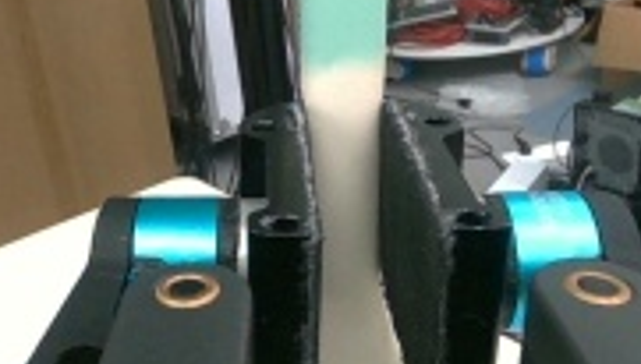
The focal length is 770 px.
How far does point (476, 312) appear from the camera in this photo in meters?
0.078

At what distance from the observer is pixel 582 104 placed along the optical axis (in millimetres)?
1690

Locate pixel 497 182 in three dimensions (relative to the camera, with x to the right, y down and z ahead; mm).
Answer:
(457, -3, 2057)

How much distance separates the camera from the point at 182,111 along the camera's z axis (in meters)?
2.276

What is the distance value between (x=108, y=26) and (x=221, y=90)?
55.1 centimetres

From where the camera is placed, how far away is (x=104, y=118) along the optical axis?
2.085m

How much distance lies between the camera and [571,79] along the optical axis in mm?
2849

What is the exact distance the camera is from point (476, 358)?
80 millimetres

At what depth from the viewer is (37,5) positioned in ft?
6.186

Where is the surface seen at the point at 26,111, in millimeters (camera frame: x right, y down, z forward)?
(-765, -184, 1941)

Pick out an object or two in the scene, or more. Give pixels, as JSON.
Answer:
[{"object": "cream strip", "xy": [348, 249]}]

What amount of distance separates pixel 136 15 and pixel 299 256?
210.8 cm

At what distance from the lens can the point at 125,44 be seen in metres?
2.070
